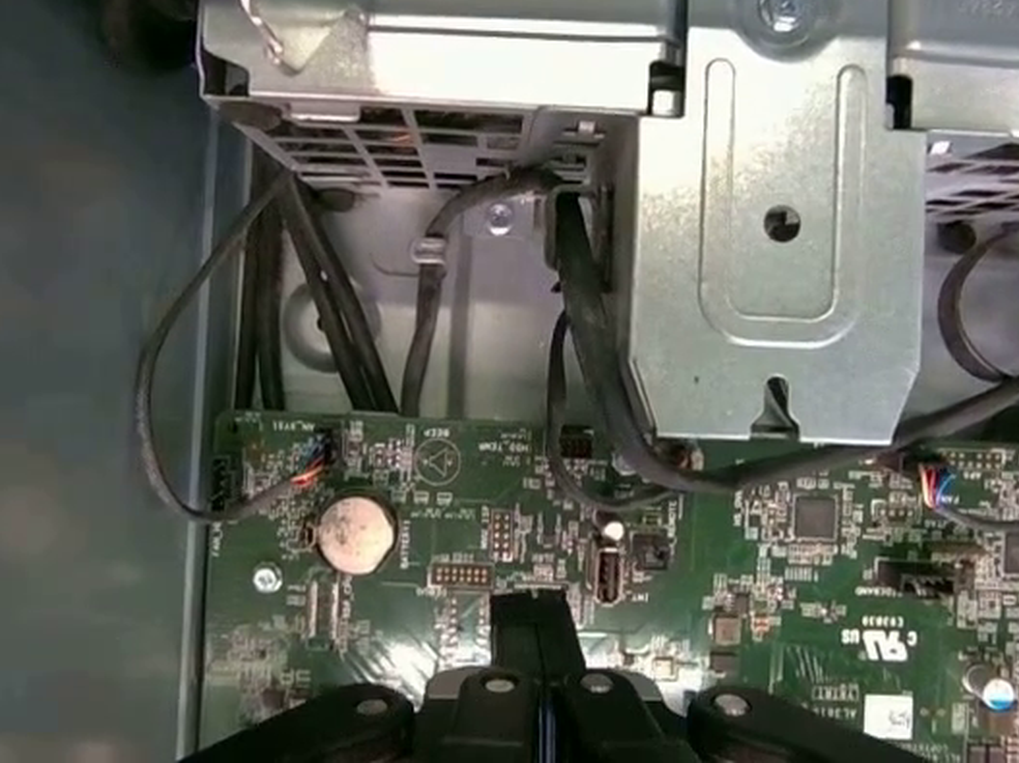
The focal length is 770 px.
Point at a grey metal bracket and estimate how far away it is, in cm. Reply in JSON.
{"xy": [776, 201], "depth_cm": 12.5}
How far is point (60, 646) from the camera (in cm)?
13.6
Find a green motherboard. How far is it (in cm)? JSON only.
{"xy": [820, 590], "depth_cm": 20.5}
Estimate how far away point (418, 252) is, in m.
0.217
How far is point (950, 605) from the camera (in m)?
0.206
